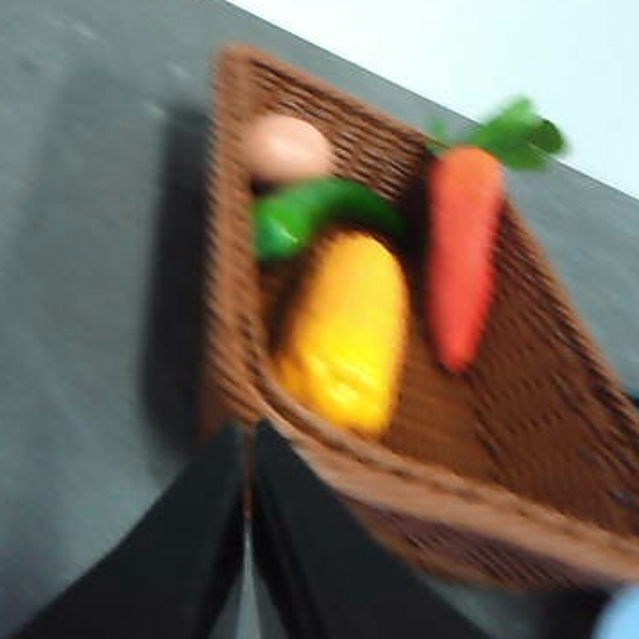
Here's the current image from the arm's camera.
**If the arms must not cross, with one working from the image's left and the other from its right, which object goes to the left arm, the orange-yellow corn or the red-orange carrot?**
the orange-yellow corn

**Asked to hand over the left-hand one of the two as seen in the picture, which would you give, the orange-yellow corn or the red-orange carrot?**
the orange-yellow corn

**After spinning the image half a turn, is the brown wicker basket at pixel <555, 444> on the right-hand side?**
no

